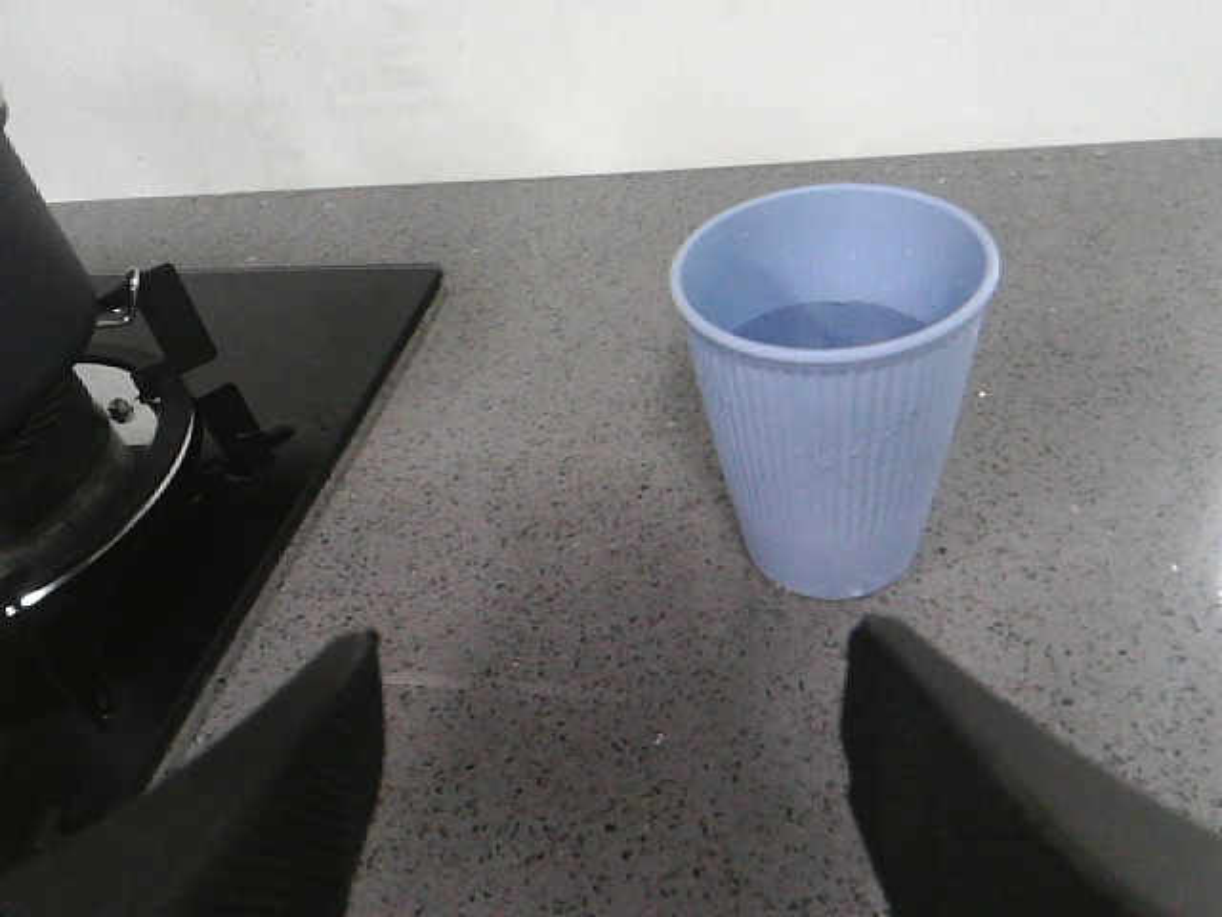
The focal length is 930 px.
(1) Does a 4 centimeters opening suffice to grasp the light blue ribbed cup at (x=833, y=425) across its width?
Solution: no
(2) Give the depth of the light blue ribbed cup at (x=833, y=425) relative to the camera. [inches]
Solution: 9.0 inches
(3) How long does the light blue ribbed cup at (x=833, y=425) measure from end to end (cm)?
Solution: 11.7 centimeters
